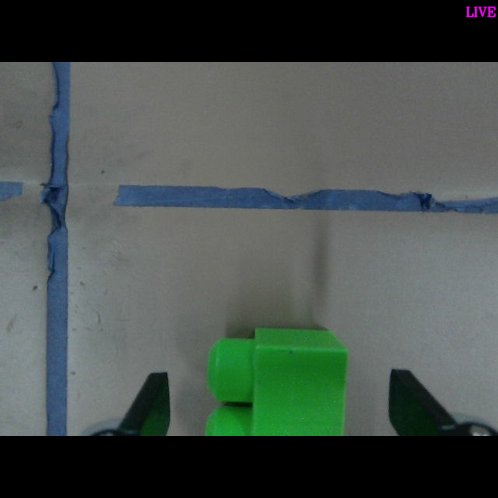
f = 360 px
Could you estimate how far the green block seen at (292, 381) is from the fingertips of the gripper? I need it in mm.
Estimated at 16 mm.
